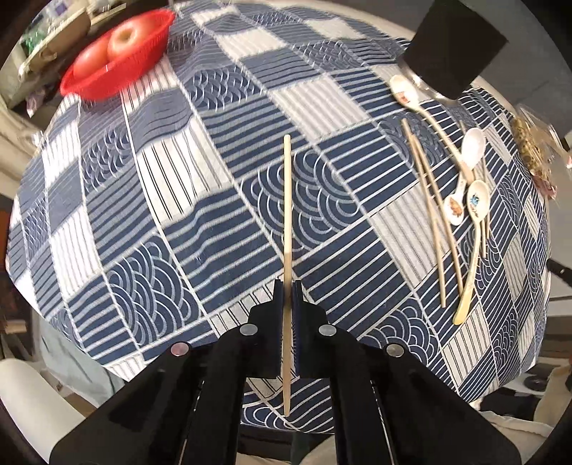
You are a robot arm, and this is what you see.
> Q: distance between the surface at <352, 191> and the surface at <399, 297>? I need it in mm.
91
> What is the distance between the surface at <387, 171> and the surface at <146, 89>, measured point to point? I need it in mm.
268
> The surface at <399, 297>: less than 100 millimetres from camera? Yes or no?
No
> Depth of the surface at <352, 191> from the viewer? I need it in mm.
164
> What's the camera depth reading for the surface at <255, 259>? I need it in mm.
147
